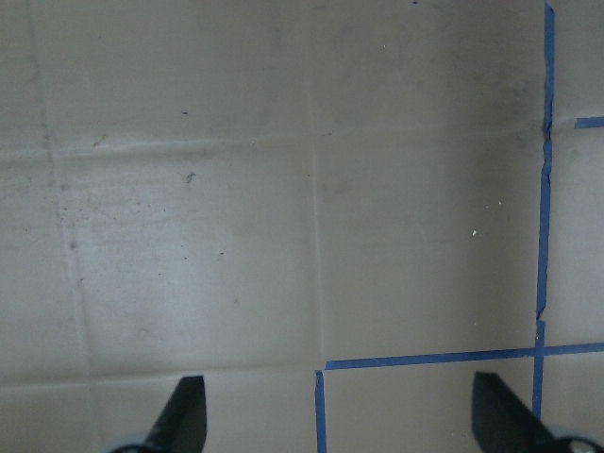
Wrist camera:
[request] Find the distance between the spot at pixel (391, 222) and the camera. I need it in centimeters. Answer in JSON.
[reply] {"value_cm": 44.2}
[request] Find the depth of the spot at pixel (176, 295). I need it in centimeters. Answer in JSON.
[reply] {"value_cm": 45.0}
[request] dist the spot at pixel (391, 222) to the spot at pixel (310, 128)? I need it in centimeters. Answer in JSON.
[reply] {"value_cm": 12.3}
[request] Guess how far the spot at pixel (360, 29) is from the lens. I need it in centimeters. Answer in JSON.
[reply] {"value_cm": 41.1}
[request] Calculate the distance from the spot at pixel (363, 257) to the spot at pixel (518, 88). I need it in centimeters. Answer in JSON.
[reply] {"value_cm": 22.1}
